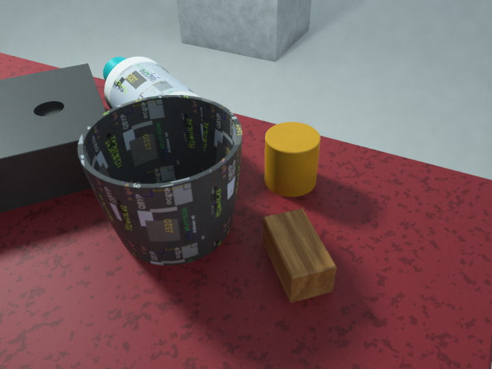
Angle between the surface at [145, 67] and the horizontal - 7°
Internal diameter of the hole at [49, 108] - 22 mm
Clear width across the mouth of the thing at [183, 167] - 89 mm
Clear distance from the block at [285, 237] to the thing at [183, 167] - 20 mm
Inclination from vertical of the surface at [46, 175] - 0°
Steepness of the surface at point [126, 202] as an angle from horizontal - 85°
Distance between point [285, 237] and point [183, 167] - 103 mm
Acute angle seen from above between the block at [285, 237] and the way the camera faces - 16°
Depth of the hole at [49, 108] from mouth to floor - 6 mm
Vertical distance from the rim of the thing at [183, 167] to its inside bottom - 64 mm
